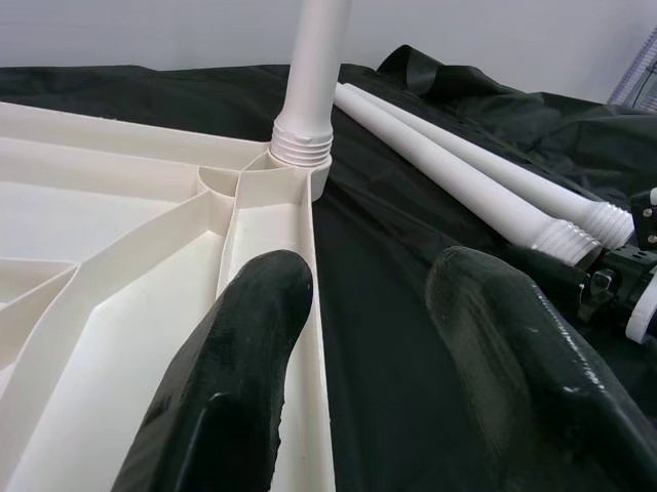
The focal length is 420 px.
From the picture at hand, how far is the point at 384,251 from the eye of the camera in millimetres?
326

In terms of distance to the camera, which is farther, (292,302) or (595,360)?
(292,302)

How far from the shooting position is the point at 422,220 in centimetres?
37.7

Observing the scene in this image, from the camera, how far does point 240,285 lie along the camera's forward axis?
8.1 cm

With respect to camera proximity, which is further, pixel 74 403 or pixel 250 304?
pixel 74 403

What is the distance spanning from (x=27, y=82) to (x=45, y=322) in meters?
0.356

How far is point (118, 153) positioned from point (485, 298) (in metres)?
0.281

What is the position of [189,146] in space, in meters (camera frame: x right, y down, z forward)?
(-0.104, -0.072, 0.295)

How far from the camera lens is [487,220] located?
0.387 meters

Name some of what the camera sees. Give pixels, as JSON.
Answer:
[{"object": "fitted leg", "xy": [313, 71]}]

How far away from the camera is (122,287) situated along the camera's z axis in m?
0.227

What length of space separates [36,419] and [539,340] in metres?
0.191

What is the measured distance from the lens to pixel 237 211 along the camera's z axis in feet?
0.941

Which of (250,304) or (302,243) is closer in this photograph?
(250,304)

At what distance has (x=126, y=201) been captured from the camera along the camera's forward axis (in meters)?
0.281

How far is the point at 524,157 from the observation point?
22.67 inches

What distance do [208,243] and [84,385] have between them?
115mm

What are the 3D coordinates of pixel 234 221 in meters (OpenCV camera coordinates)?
(-0.066, -0.016, 0.271)
